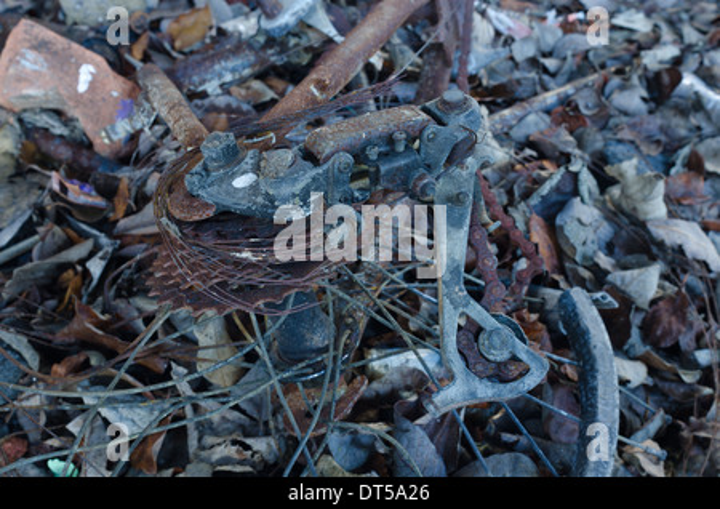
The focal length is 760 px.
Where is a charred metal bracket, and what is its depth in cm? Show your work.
Position in the image: (362, 170)
Edges: (212, 135), (544, 359)
Size in pixels = √((544 - 212)² + (359 - 135)²) = 400 px
Physical size ≈ 15.6 cm
Depth = focal length × physical size / size in pixels = 760 × 15.6 / 400 = 29.6 cm
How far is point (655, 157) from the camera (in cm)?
48.7
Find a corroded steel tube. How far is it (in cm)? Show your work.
Position in the image: (172, 106)
Edges: (143, 66), (199, 144)
Size in pixels = √((199 - 143)² + (144 - 66)²) = 96 px
Physical size ≈ 4.4 cm
Depth = focal length × physical size / size in pixels = 760 × 4.4 / 96 = 34.8 cm
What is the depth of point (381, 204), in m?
0.300
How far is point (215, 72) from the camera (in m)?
0.451
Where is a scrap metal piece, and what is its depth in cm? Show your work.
Position in the image: (474, 311)
Edges: (448, 170), (487, 400)
Size in pixels = √((487 - 448)² + (400 - 170)²) = 233 px
Physical size ≈ 9.7 cm
Depth = focal length × physical size / size in pixels = 760 × 9.7 / 233 = 31.6 cm
